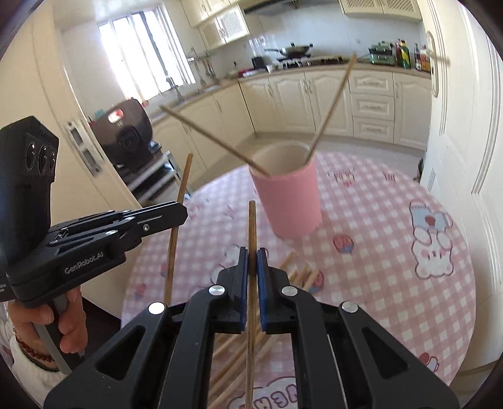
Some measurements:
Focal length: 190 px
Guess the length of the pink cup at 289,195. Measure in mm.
130 millimeters.
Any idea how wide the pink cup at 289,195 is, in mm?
72 millimeters.
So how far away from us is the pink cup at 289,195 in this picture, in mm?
212 millimeters.
